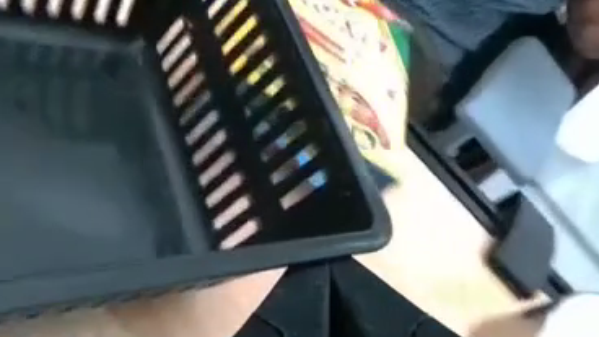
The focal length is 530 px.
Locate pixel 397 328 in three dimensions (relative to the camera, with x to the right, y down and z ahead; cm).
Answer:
(1.3, 2.2, 7.1)

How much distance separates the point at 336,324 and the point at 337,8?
0.15 meters

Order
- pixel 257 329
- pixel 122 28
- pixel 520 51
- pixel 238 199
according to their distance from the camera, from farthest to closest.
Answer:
1. pixel 520 51
2. pixel 122 28
3. pixel 238 199
4. pixel 257 329

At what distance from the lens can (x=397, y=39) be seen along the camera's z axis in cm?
22.0

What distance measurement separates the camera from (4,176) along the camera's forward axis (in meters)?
0.13

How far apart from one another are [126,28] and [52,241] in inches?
2.85

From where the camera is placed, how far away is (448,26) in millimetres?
677

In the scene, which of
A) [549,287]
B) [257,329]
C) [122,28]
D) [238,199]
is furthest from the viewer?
[549,287]

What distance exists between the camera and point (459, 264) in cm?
21.5

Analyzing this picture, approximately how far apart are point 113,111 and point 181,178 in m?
0.03

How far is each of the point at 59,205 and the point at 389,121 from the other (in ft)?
0.36

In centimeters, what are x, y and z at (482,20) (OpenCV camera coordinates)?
(22.8, -18.5, 67.4)

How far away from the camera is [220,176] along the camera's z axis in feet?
0.48

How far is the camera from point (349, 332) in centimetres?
7.9

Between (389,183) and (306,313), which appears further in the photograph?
(389,183)

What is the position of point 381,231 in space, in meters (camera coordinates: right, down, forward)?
(0.017, 0.013, 0.111)

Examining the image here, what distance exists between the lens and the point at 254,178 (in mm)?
137

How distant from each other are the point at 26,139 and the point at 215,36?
57mm

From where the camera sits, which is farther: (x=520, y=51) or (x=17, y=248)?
(x=520, y=51)

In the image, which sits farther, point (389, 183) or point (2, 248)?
point (389, 183)

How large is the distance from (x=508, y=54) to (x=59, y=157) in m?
0.60

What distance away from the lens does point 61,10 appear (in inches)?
5.92

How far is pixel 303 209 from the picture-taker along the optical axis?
12.6cm
